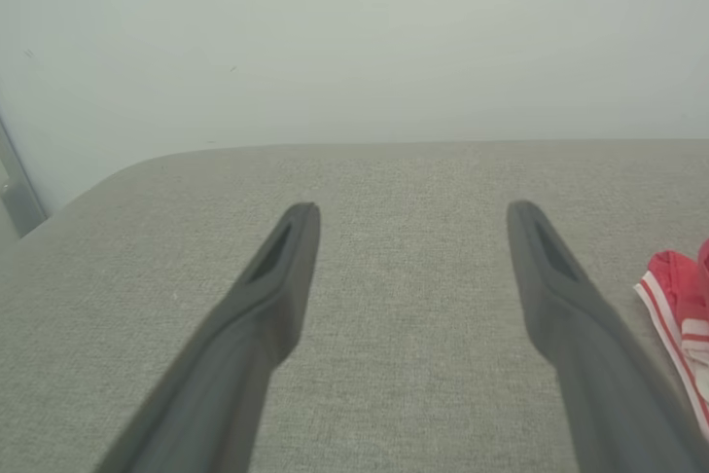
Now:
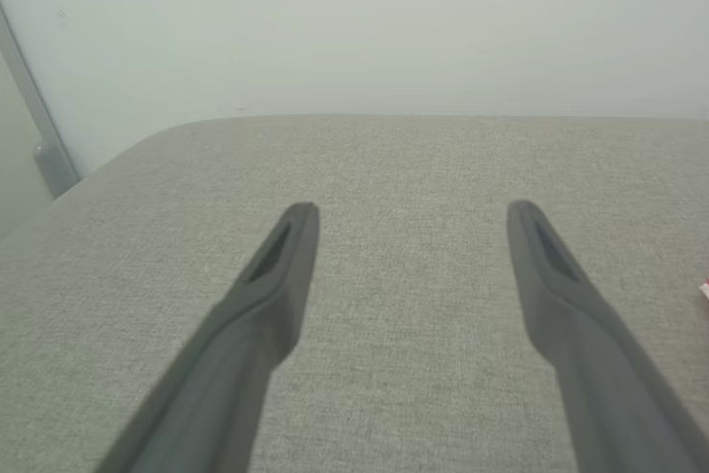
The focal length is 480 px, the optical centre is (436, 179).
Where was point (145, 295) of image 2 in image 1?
[115, 323]
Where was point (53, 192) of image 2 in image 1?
[20, 230]
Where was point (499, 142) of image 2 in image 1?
[455, 166]
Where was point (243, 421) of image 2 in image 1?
on the gripper
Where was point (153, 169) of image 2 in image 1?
[122, 203]
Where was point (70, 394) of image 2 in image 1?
[44, 419]
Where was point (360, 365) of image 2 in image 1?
[321, 377]
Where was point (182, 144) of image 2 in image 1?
[150, 178]
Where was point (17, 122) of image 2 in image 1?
out of view
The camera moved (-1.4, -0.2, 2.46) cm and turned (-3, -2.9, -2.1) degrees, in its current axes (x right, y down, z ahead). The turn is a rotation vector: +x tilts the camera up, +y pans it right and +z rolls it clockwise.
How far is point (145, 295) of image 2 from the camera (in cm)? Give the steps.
In image 1: (115, 323)
Lens distortion: too large to triangulate
Depth by eye ≈ 27.8 cm
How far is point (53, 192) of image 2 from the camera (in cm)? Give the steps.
In image 1: (20, 230)
Lens distortion: too large to triangulate
Depth by eye ≈ 77.9 cm
